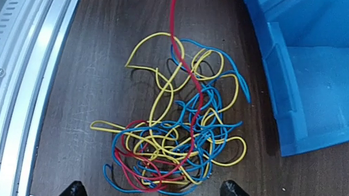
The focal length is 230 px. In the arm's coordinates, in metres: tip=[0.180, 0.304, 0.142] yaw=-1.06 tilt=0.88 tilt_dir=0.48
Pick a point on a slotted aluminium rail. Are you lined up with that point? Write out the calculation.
Slotted aluminium rail: at (17, 81)
Going straight down, the gripper lands at: (148, 187)
Error right in the picture: about -0.162 m
Error up in the picture: about 0.114 m
Picture right, in the arm's axes = (cos(yaw), sin(yaw)) = (cos(-1.06), sin(-1.06)) = (0.489, -0.872)
Picture up, in the arm's axes = (-sin(yaw), cos(yaw)) = (0.872, 0.489)
Move = error right * picture right + error up * picture up = -0.162 * (0.489, -0.872) + 0.114 * (0.872, 0.489) = (0.020, 0.197) m
New position = tip + move = (0.180, 0.304) + (0.020, 0.197) = (0.200, 0.501) m
Length of the move = sqrt(0.020^2 + 0.197^2) = 0.198 m
Lined up (within 0.02 m)? 0.198 >= 0.02, so no
